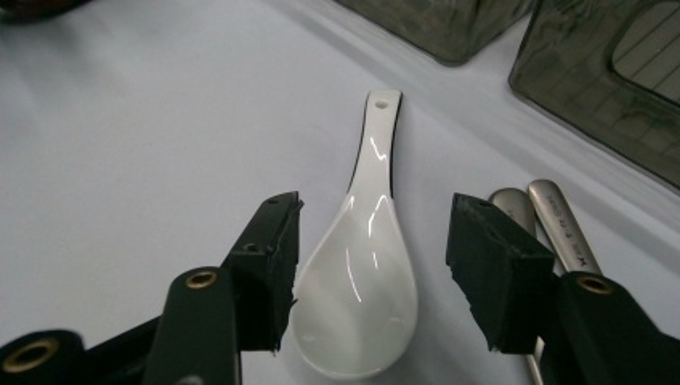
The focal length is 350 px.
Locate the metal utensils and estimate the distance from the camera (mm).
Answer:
(554, 223), 131 mm

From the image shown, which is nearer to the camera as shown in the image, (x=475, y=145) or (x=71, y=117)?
(x=475, y=145)

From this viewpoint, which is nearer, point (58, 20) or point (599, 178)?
point (599, 178)

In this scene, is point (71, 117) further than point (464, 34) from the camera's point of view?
Yes

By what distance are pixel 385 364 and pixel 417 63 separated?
151 mm

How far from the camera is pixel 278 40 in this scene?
21.5cm

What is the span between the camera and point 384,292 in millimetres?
119

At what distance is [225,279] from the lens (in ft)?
0.21

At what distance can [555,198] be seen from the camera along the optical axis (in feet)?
0.45

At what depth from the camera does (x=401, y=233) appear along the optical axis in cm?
13.2

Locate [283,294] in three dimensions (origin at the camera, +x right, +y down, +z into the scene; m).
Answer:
(-0.013, 0.023, 0.077)

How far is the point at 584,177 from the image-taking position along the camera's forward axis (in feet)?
0.47

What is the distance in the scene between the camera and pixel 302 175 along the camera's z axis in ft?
0.53

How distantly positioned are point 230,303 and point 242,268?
0.035 feet

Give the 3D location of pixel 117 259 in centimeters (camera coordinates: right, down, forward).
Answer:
(-9.8, 3.0, 15.3)

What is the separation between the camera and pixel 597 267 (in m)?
0.12

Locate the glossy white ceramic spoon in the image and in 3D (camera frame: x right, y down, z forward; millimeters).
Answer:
(366, 265), at (10, 26, 126)

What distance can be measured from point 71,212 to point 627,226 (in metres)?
0.24

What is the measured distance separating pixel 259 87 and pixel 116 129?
0.08 metres
